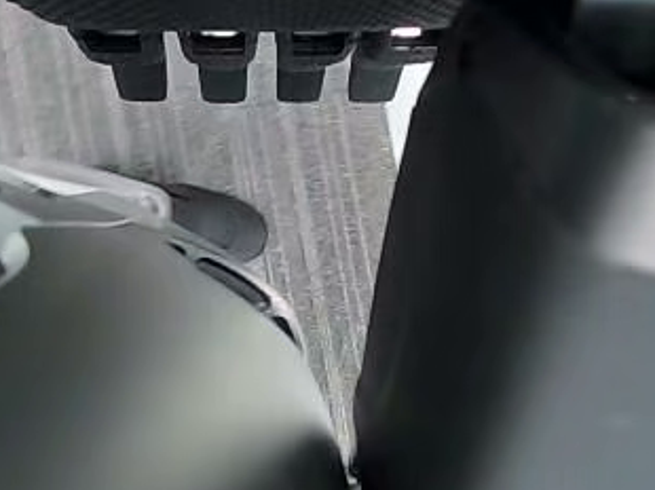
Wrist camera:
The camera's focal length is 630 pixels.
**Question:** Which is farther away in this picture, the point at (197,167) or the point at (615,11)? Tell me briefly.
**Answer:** Looks like the point at (197,167).

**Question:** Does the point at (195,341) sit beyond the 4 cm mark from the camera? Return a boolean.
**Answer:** true

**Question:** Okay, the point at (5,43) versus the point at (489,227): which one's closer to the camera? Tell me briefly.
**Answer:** The point at (489,227), it seems.

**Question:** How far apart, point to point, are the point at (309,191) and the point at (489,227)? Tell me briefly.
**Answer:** approx 60.0 cm

